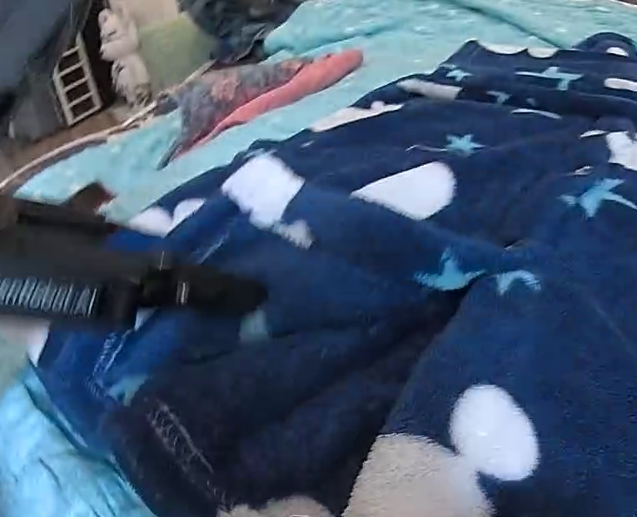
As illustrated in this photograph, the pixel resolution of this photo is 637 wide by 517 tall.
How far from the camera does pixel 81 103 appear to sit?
12.192ft

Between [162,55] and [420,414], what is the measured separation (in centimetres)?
144.8

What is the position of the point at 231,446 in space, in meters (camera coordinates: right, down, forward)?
(-0.029, 0.057, 0.152)

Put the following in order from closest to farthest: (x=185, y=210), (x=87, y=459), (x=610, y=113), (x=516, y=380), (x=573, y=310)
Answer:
(x=516, y=380), (x=573, y=310), (x=87, y=459), (x=185, y=210), (x=610, y=113)

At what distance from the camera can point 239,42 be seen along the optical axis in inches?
50.72

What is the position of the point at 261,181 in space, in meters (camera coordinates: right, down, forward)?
(-0.026, -0.034, 0.223)

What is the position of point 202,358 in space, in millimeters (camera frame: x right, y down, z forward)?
(-43, 34, 183)

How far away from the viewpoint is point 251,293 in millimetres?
189

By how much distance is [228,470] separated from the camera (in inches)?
5.76

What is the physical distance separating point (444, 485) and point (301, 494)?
1.80 inches

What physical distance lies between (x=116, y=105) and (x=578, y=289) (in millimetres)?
4160

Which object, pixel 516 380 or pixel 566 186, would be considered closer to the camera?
pixel 516 380

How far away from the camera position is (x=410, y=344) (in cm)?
16.7

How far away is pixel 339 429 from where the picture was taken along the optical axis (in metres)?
0.145

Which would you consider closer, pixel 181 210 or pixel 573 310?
pixel 573 310

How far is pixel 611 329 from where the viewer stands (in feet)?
0.476

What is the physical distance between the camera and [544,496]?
0.104 m

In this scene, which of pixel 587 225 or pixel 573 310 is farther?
pixel 587 225

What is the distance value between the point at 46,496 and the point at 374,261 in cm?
16.5

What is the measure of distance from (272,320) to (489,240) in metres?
0.092

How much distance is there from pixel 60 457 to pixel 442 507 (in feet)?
0.556

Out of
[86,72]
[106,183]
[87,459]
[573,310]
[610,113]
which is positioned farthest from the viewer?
[86,72]

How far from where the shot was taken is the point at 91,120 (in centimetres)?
369.7
